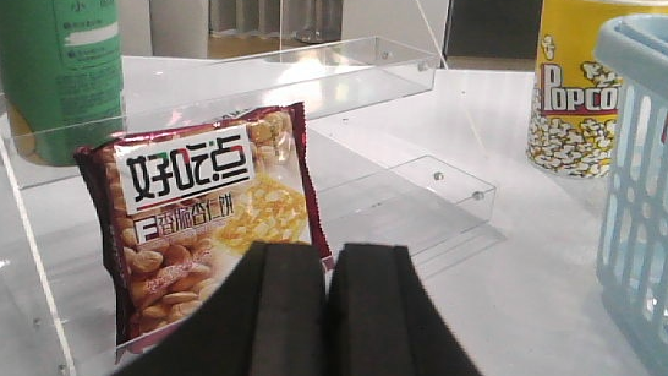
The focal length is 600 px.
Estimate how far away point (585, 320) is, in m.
0.405
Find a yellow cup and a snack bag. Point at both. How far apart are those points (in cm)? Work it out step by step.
Yellow cup: pixel (575, 91), depth ≈ 56.4 cm
Snack bag: pixel (186, 195), depth ≈ 34.0 cm
Offset in the image plane ≈ 32.1 cm
Depth offset = 56.4 - 34.0 = 22.4 cm
Total distance = sqrt(offset in the image plane^2 + depth offset^2) = sqrt(32.1^2 + 22.4^2) = 39.1 cm
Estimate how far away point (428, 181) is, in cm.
58.1
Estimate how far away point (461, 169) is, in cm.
61.3
